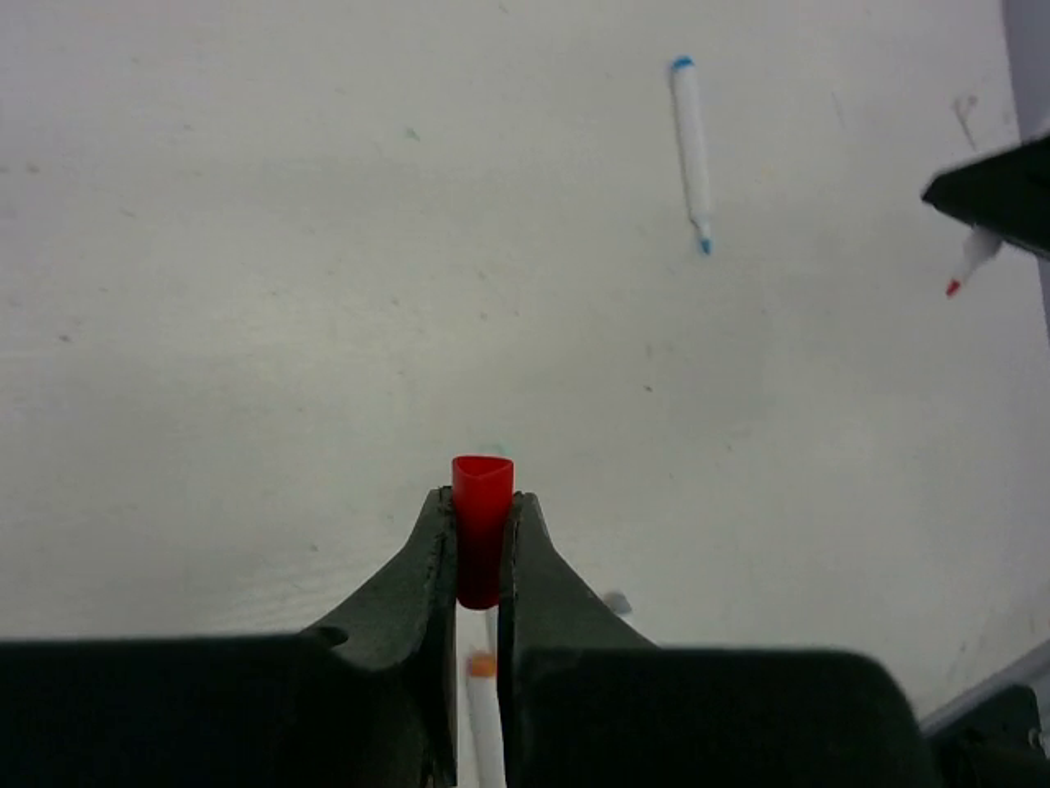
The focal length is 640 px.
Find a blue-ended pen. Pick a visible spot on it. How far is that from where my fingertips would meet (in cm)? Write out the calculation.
Where the fingertips would meet: pixel (499, 504), depth ≈ 14.8 cm
Blue-ended pen: pixel (683, 69), depth ≈ 36.1 cm
Ahead = object depth − fingertip depth = 36.1 − 14.8 = 21.3 cm
Right of the fingertips ≈ 9.2 cm
Down from the fingertips ≈ -21.2 cm
Distance = √(ahead² + right² + down²) = √(21.3² + 9.2² + (-21.2)²) = 31.4 cm
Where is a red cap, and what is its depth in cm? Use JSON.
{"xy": [483, 480], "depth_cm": 12.6}
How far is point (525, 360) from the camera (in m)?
0.30
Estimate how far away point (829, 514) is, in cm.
40.1
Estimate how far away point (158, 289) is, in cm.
23.1
